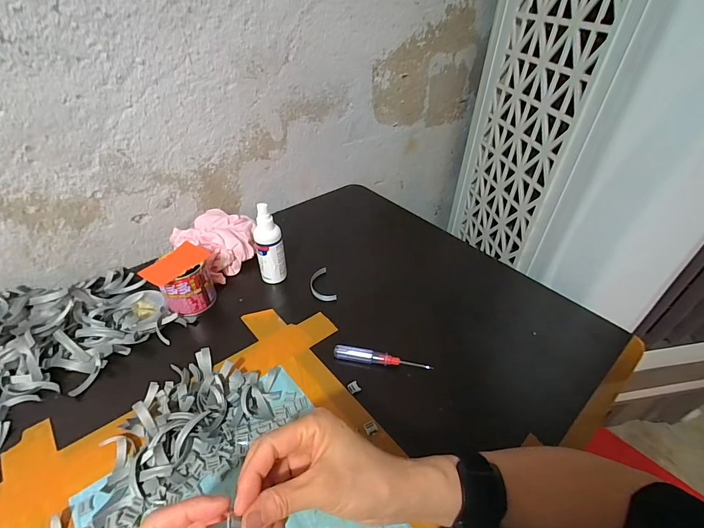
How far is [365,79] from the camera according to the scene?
69.0 cm

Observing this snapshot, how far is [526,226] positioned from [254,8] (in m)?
0.605

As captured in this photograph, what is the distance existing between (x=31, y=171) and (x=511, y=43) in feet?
2.715

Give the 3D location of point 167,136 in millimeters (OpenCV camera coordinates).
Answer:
(-271, -188, 509)

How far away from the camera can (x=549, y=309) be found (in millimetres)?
535

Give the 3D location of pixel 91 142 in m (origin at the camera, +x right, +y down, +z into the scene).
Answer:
(-0.341, -0.159, 0.453)

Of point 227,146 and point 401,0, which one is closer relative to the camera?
point 227,146

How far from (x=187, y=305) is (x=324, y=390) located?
225mm

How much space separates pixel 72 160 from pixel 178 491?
42.0 cm

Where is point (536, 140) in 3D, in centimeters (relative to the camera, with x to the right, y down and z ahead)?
(34.2, -22.9, 64.3)

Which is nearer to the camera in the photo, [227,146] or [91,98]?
[91,98]

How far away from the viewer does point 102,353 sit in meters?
0.429

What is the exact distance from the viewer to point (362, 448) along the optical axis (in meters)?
0.266

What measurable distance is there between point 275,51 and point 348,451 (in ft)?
1.872

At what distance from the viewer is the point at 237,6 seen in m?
0.485

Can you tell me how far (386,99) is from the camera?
0.751 meters

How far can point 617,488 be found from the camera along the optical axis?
0.287 m

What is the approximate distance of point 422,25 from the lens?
2.348 ft

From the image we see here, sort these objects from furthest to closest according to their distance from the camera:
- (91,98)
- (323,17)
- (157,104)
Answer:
(323,17)
(157,104)
(91,98)

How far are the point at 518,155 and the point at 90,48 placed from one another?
2.316 feet

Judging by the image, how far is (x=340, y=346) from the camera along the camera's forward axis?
44.3cm

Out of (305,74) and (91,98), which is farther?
(305,74)

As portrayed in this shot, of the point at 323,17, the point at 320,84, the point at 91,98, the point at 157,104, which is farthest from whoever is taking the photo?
the point at 320,84
